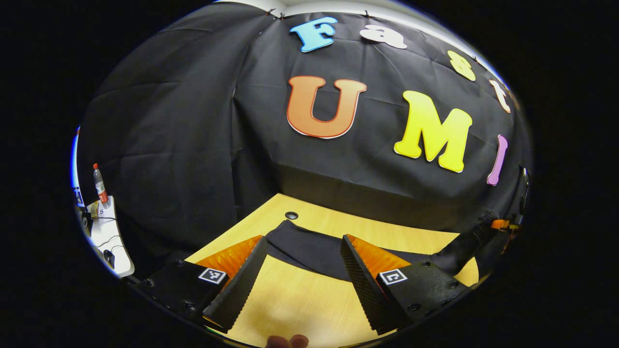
Prompt: please estimate depth for the jeans at pixel (309, 246)
(A) 24.7cm (B) 43.7cm
Response: B

Prompt: Report the depth value at the spot at pixel (434, 178).
(A) 83.5cm (B) 47.0cm (C) 26.4cm (D) 148.6cm
Response: B

Prompt: Quick one: depth of the spot at pixel (229, 237)?
(A) 24.3cm (B) 14.1cm (C) 41.8cm
Response: C

